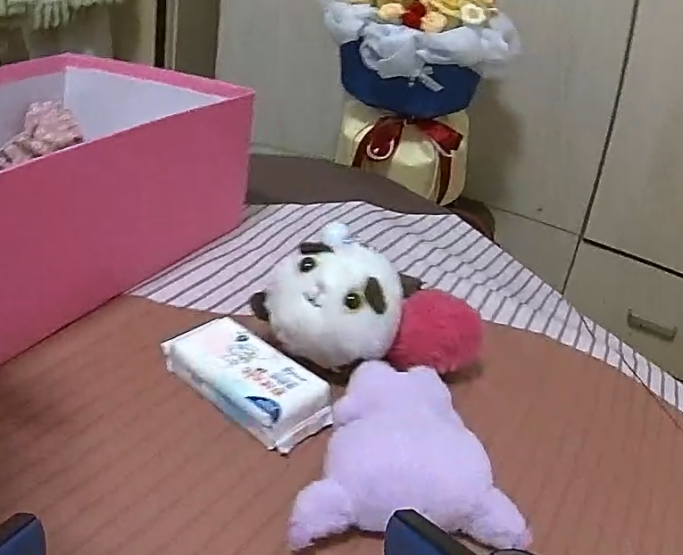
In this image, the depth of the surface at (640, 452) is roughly 0.366 m.
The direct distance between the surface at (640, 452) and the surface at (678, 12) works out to 0.816 m.
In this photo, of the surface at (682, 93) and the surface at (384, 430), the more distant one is the surface at (682, 93).
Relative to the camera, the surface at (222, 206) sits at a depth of 0.486 m.
